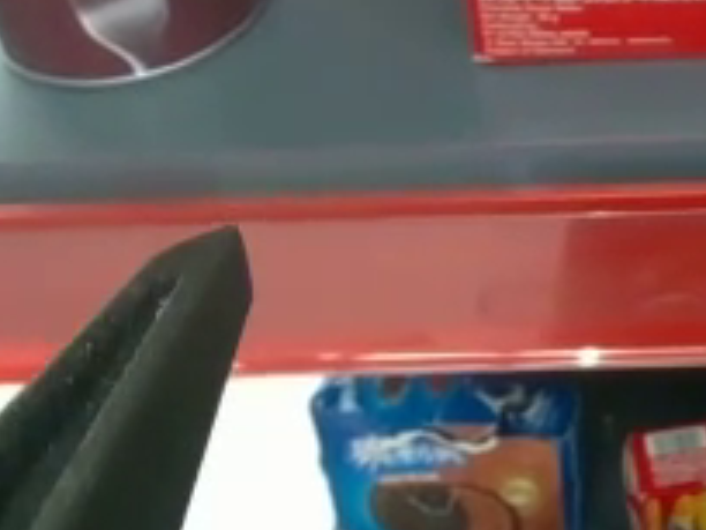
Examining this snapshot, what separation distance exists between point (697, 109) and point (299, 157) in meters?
0.09

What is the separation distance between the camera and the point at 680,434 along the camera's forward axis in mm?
555

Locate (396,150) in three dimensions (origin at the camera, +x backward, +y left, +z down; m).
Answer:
(-0.245, -0.010, -0.024)

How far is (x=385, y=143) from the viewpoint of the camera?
247 mm

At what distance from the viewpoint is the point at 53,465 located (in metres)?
0.10

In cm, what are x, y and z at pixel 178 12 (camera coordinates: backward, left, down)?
(-27.1, 3.7, -5.6)

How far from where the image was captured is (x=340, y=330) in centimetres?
25.2

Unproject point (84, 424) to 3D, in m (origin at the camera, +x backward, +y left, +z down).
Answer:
(-0.102, 0.022, 0.014)

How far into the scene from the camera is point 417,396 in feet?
1.96

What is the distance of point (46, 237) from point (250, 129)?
4.8 cm

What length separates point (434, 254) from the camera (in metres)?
0.24

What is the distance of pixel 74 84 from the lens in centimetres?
28.0

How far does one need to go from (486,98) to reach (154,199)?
2.94 inches

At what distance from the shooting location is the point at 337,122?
10.02 inches

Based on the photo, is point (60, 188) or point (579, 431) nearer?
point (60, 188)

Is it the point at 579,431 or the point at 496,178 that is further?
the point at 579,431

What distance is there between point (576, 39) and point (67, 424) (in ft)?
0.58

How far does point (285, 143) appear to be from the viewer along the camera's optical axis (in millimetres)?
253

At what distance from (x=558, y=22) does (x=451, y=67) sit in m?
0.03

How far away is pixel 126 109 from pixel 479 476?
1.203 ft
